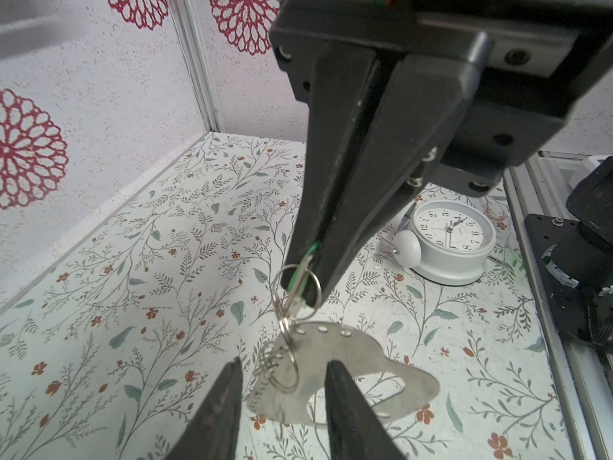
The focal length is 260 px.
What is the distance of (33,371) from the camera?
0.973 ft

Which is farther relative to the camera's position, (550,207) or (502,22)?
(550,207)

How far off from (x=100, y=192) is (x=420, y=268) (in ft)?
2.043

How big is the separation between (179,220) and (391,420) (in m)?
0.440

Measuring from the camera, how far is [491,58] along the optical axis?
82 mm

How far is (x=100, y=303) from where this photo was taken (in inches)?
14.21

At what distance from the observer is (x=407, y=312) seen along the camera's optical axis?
1.134ft

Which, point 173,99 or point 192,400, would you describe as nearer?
point 192,400

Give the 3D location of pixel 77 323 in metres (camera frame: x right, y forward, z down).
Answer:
(-0.329, 0.340, 0.126)

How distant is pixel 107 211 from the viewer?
50.7cm

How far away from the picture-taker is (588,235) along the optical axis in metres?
0.333

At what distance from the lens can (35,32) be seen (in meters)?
0.363

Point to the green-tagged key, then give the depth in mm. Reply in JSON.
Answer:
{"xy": [309, 257], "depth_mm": 88}

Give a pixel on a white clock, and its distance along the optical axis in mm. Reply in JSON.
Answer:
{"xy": [451, 235], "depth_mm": 371}

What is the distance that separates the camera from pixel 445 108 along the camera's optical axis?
7.3cm

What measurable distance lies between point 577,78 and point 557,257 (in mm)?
385

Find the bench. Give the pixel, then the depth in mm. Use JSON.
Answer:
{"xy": [136, 318], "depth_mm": 344}

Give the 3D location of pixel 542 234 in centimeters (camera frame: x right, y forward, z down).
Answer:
(34.6, 41.5, 0.6)

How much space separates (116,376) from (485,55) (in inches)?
16.31

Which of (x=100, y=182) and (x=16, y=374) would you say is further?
(x=100, y=182)

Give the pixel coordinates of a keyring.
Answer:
(347, 355)
